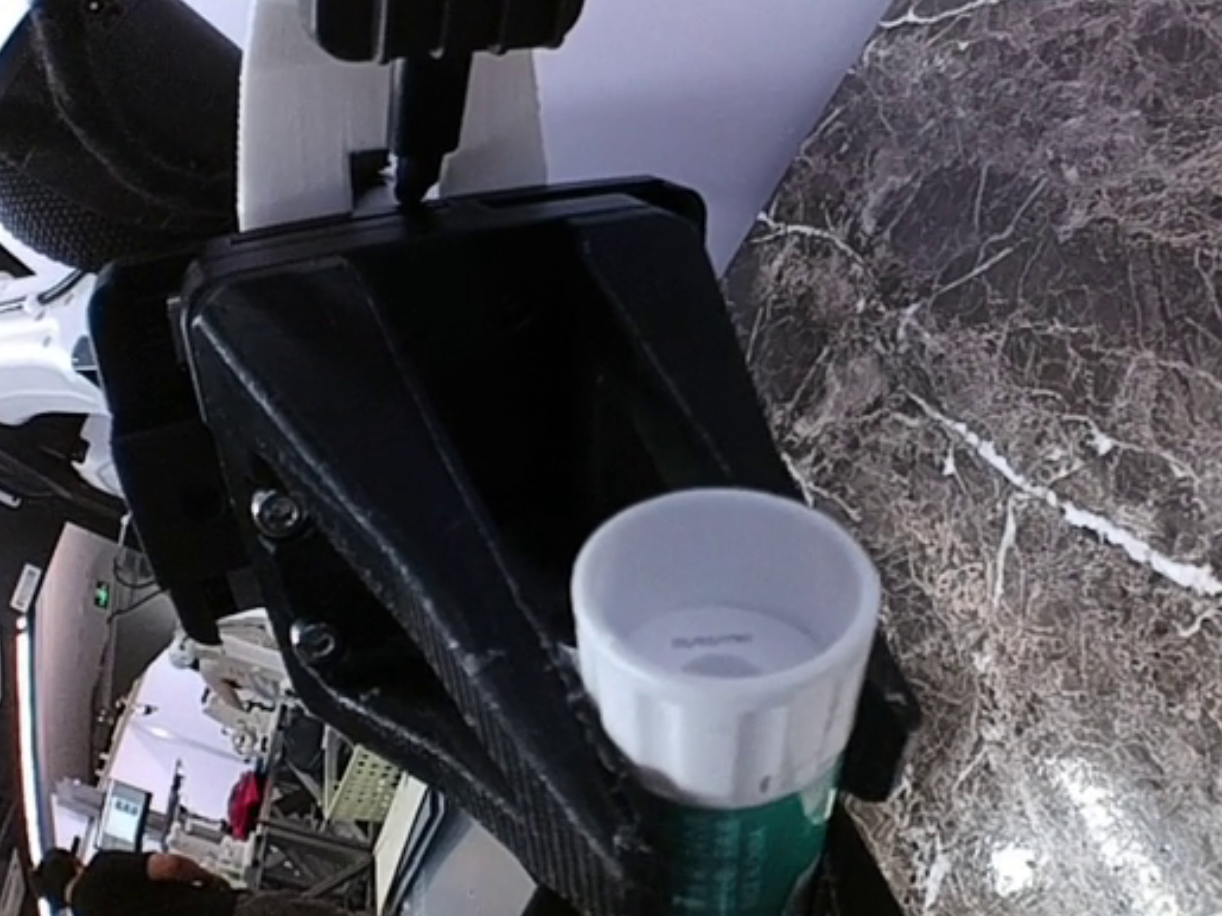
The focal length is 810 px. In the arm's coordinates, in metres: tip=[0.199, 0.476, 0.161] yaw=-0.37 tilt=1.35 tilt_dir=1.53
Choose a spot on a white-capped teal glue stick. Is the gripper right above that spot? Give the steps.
White-capped teal glue stick: pixel (722, 601)
Going straight down, the gripper lands at: (711, 832)
Error right in the picture ≈ 0.040 m
Error up in the picture ≈ 0.008 m
Picture right, in the arm's axes = (cos(yaw), sin(yaw)) = (cos(-0.37), sin(-0.37)) = (0.932, -0.362)
Picture up, in the arm's axes = (-sin(yaw), cos(yaw)) = (0.362, 0.932)
Move = error right × picture right + error up × picture up = 0.040 × (0.932, -0.362) + 0.008 × (0.362, 0.932) = (0.040, -0.007) m
Target = tip + move = (0.199, 0.476) + (0.040, -0.007) = (0.239, 0.469) m
Distance to move = √(0.040² + (-0.007)²) = 0.041 m
Lined up (within 0.02 m)? 0.041 ≥ 0.02, so no
